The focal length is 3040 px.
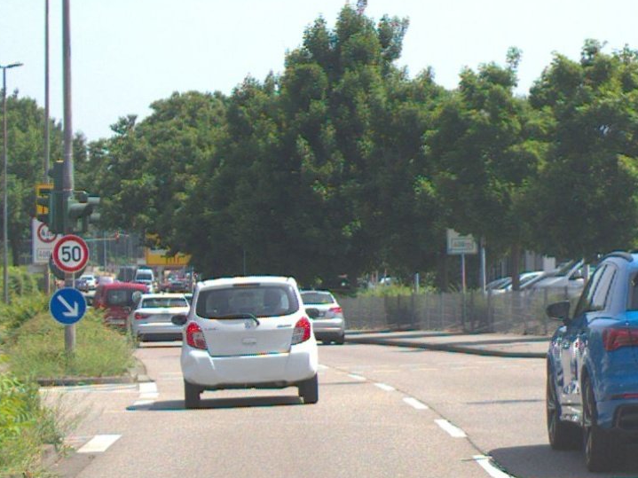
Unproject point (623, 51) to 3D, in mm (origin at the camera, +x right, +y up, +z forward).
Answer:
(6758, 4131, 67773)

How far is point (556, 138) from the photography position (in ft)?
260

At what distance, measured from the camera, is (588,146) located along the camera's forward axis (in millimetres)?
68375

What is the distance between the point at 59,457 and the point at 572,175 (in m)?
45.1

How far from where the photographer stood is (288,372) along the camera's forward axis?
3486 cm

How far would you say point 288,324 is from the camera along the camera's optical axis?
1374 inches

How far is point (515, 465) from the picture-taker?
22814 mm

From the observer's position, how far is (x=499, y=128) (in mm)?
79698

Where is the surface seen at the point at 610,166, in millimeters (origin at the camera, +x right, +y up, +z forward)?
(6595, 1638, 68823)

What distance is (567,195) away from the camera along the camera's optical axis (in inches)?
2682

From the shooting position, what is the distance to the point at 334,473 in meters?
22.6

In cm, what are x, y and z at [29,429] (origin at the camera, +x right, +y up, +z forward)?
(-203, -133, 2131)

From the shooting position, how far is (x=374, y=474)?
22.5 meters
